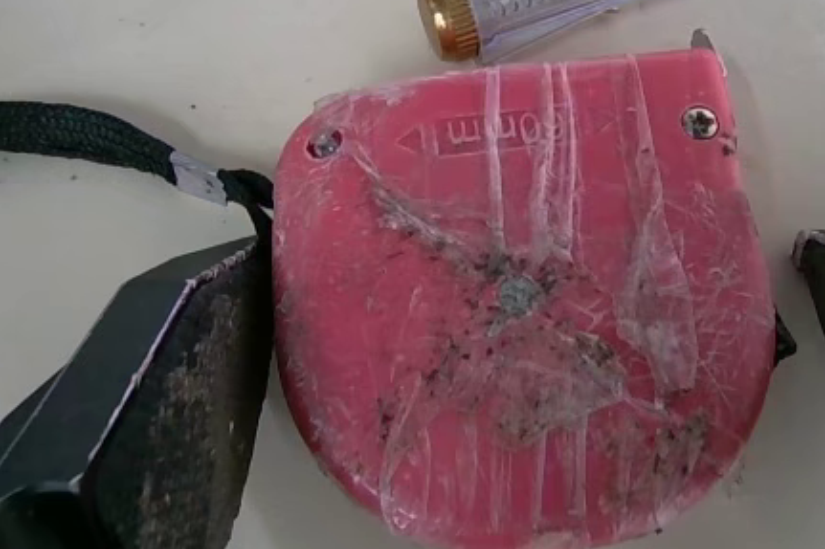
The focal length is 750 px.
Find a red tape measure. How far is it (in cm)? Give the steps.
Pixel: (517, 328)
Edge pixels: (278, 350), (765, 269)
Size in pixels = sqrt((765 - 278)^2 + (350 - 269)^2) = 494 px
Physical size ≈ 5.6 cm
Distance from the camera = focal length * physical size / size in pixels = 750 * 5.6 / 494 = 8.5 cm
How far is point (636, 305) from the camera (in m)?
0.084
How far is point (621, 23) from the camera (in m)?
0.117
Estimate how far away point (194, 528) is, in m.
0.069
